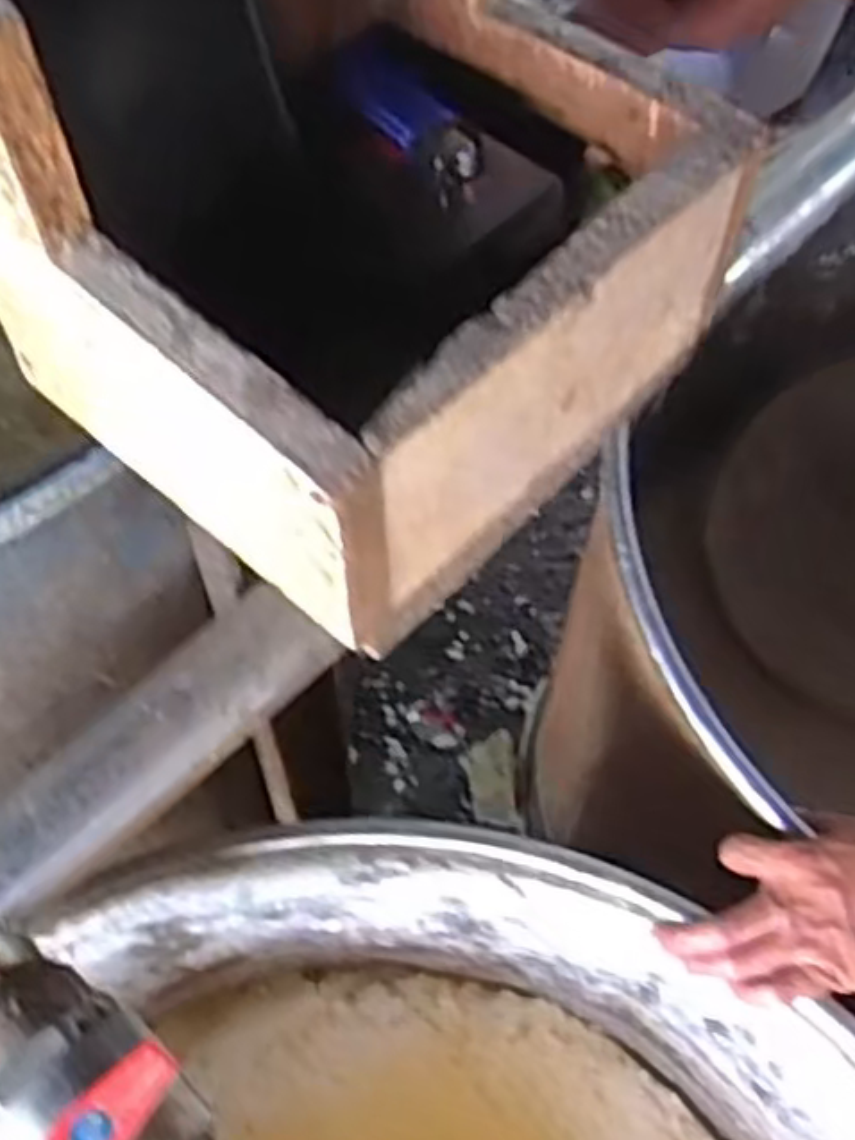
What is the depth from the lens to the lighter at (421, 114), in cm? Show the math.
Opposite edges: (346, 58), (474, 182)
True span parallel to the image plane ≈ 6.5 cm
Span in the image = √((474 - 346)² + (182 - 58)²) = 178 px
Focal length ≈ 1160 px
Distance from the camera = focal length × true span / span in the image = 1160 × 6.5 / 178 = 42.4 cm
